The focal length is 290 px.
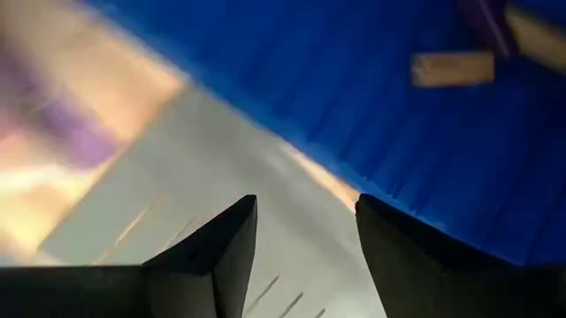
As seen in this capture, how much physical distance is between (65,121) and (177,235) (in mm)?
118

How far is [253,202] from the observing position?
97 millimetres

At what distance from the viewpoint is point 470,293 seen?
0.167 feet

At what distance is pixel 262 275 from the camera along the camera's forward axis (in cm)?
26.3

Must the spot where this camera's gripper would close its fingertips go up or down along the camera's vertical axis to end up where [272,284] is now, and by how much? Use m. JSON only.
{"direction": "down", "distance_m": 0.099}

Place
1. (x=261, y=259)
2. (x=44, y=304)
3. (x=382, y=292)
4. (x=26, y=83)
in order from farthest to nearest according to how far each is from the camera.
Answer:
(x=261, y=259) → (x=26, y=83) → (x=382, y=292) → (x=44, y=304)

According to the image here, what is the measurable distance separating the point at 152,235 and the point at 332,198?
0.159 meters

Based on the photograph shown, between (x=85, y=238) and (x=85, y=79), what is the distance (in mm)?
121

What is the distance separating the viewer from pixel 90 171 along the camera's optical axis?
0.696ft

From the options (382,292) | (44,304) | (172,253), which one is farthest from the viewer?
(382,292)

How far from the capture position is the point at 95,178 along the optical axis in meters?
0.214

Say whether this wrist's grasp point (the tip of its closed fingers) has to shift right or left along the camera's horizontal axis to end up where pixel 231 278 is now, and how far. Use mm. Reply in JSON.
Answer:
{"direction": "left", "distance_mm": 23}

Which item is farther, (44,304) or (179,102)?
(179,102)

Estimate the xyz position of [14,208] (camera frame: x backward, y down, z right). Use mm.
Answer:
(-205, 35, -194)

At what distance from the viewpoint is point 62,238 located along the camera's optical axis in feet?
0.709

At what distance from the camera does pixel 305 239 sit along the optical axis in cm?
26.7

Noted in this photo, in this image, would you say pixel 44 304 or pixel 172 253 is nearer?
pixel 44 304

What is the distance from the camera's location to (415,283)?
68 millimetres

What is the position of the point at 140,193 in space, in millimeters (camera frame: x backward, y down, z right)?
(-224, 26, -112)

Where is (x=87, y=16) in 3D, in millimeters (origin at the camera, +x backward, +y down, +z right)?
(-195, -99, -135)

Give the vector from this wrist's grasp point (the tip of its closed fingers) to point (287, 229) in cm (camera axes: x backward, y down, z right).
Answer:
(-15.2, 4.5, -0.6)

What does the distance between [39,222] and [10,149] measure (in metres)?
0.056

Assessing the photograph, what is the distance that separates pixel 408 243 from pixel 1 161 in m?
0.262

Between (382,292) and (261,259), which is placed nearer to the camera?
(382,292)

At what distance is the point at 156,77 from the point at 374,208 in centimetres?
19.0

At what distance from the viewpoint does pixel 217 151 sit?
0.765 feet

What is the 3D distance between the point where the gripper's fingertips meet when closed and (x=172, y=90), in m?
0.160
